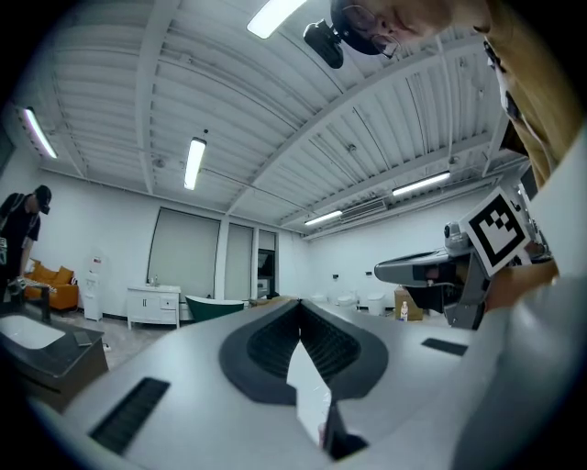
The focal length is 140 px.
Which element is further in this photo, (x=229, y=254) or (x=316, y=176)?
(x=229, y=254)

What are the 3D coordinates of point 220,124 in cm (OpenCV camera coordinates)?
(-97.9, -139.0, 135.3)

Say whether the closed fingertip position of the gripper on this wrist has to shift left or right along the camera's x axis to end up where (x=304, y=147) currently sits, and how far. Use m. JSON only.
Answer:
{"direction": "right", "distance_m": 0.093}

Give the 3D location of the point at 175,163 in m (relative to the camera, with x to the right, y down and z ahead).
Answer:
(-2.132, -1.215, 1.795)

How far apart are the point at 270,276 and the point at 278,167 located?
10.651 ft

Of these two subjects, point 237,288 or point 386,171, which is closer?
point 386,171

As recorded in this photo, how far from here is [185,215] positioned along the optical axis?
9.497 feet

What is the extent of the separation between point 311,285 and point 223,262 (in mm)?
3244

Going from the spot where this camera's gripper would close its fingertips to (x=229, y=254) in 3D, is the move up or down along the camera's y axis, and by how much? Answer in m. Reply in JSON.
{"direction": "down", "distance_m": 0.532}

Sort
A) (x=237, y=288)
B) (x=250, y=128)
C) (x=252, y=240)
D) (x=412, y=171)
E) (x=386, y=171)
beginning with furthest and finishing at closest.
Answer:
1. (x=252, y=240)
2. (x=237, y=288)
3. (x=386, y=171)
4. (x=412, y=171)
5. (x=250, y=128)

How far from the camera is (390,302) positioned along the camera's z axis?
304.7cm

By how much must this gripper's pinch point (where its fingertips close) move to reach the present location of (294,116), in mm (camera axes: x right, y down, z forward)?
(-37, -1478, 1269)

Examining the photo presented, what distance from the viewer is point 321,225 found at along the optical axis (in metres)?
4.80

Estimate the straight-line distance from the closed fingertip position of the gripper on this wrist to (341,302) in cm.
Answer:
386.5

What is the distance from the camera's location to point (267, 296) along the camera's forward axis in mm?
3351

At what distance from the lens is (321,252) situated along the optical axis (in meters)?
4.95

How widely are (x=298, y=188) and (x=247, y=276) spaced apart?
2.74 meters

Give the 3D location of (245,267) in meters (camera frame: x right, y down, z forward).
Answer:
(-1.467, 0.978, 3.691)

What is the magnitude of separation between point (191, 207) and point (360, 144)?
390.0 cm

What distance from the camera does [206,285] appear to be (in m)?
2.88

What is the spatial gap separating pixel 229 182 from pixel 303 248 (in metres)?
3.52

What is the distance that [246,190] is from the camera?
100.02 inches

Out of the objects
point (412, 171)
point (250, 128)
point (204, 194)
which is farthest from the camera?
point (204, 194)

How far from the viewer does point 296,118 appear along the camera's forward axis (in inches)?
55.73

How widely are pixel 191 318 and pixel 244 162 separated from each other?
11.142 ft

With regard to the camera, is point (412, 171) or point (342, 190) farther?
point (342, 190)

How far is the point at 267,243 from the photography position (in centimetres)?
443.2
